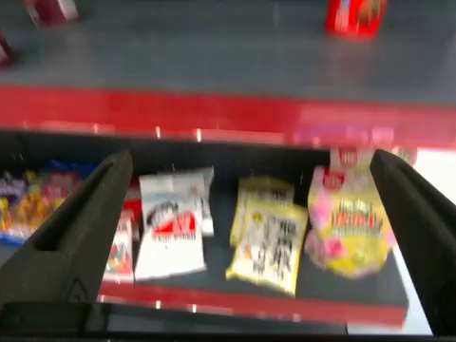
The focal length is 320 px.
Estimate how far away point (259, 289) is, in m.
0.59
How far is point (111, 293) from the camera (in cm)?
61.1
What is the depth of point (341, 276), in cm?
61.3
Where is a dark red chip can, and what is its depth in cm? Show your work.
Pixel: (354, 17)
Edges: (327, 19), (381, 19)
Size in the image = 381 - 327 = 54 px
Physical size ~ 6.2 cm
Depth = focal length * physical size / size in the image = 320 * 6.2 / 54 = 36.7 cm
